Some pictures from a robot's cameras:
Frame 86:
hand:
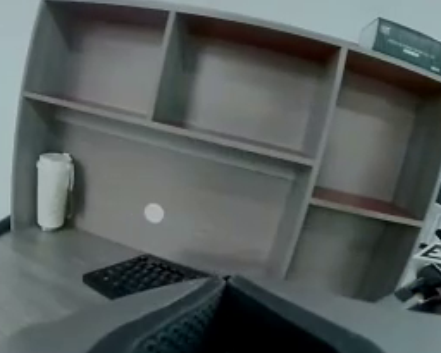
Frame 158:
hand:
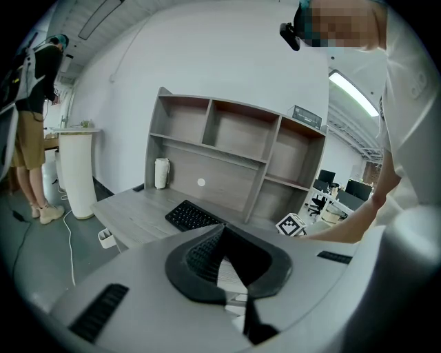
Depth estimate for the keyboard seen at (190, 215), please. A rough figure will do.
About 44 centimeters.
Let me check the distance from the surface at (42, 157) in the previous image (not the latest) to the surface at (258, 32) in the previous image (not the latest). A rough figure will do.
About 56 centimeters.
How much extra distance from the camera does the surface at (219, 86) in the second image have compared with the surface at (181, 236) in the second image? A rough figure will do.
About 41 centimeters.
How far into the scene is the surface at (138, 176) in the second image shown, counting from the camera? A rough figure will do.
About 75 centimeters.
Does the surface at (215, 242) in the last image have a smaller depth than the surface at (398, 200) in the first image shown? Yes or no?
Yes.
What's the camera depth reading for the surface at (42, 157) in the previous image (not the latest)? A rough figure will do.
About 55 centimeters.
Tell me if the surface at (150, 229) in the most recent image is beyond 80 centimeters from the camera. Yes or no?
No.
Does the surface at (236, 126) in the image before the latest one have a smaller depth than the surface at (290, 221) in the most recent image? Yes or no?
No.
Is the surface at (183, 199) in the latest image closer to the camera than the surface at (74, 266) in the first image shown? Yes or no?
No.
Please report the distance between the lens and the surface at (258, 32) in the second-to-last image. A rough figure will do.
About 44 centimeters.
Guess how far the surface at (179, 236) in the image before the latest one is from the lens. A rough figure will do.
About 64 centimeters.
